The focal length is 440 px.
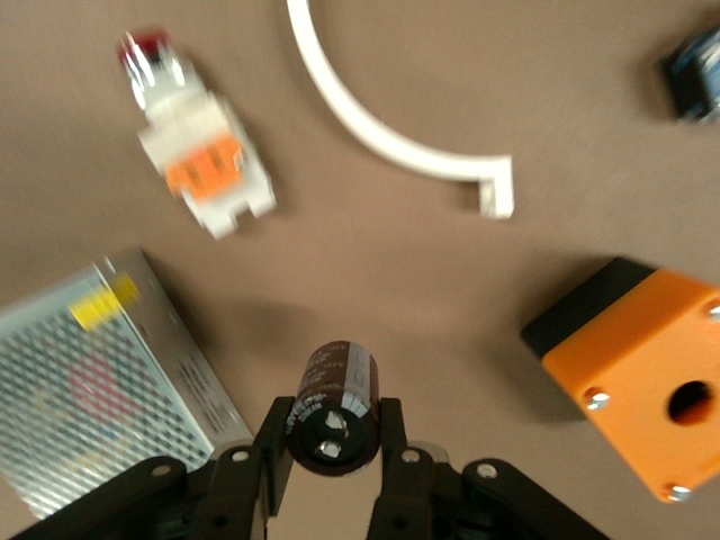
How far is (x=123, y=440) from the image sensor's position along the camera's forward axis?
7.91 inches

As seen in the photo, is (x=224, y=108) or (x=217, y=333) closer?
(x=224, y=108)

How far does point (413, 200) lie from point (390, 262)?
32 millimetres

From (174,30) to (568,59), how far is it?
176 mm

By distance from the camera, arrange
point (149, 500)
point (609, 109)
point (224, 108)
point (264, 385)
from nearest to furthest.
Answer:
point (149, 500), point (224, 108), point (609, 109), point (264, 385)

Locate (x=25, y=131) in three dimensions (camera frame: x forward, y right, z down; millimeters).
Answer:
(199, -156, -66)

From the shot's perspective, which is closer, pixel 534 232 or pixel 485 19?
pixel 485 19

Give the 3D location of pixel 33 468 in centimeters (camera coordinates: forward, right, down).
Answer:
(20.4, -15.6, 9.2)

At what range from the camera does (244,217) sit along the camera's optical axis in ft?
0.693

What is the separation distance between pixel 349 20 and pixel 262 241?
0.107 meters

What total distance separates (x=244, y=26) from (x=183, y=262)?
0.370 ft

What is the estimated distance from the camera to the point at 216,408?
22.0 centimetres

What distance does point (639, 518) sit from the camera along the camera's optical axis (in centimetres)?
26.6

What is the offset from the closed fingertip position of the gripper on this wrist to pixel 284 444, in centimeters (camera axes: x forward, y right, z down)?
(-2.4, -1.5, -0.7)

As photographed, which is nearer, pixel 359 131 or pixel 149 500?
pixel 149 500

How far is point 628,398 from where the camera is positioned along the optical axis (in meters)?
0.174

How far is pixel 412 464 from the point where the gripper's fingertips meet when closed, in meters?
0.056

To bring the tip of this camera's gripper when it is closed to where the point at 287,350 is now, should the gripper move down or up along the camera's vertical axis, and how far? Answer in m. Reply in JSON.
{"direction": "up", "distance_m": 0.022}

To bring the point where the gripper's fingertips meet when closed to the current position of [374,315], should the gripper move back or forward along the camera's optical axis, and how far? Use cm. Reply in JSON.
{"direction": "forward", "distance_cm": 6.2}

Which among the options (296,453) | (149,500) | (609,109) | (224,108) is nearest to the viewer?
(149,500)

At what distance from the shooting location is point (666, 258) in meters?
0.223

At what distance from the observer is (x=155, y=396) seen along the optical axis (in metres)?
0.194

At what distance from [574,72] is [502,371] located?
0.499 feet

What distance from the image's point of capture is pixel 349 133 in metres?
0.202

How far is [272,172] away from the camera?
0.206 metres

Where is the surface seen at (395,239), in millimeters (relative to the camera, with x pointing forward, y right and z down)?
(216, 16, -18)

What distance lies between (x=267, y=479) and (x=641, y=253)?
0.683ft
